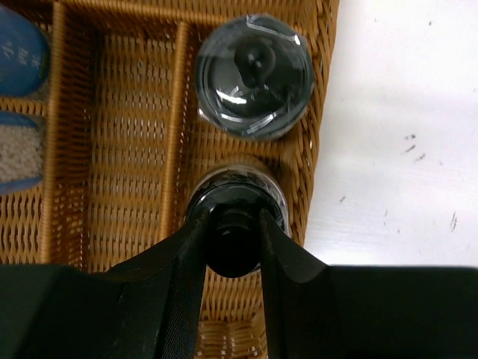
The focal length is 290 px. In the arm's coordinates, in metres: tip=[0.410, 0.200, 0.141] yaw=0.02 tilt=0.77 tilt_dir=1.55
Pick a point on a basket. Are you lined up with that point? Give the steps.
Basket: pixel (130, 149)
Going straight down, the gripper lands at: (234, 215)
Gap right in the picture ≈ -0.092 m
Gap up in the picture ≈ 0.033 m
Picture right, in the arm's axes = (cos(yaw), sin(yaw)) = (cos(0.02), sin(0.02)) = (1.000, 0.020)
Picture up, in the arm's axes = (-sin(yaw), cos(yaw)) = (-0.020, 1.000)
Move = gap right × picture right + gap up × picture up = -0.092 × (1.000, 0.020) + 0.033 × (-0.020, 1.000) = (-0.093, 0.031) m
Target = tip + move = (0.410, 0.200) + (-0.093, 0.031) = (0.317, 0.231) m
Distance to move = √((-0.093)² + 0.031²) = 0.098 m
Lined up (within 0.02 m)? 0.098 ≥ 0.02, so no
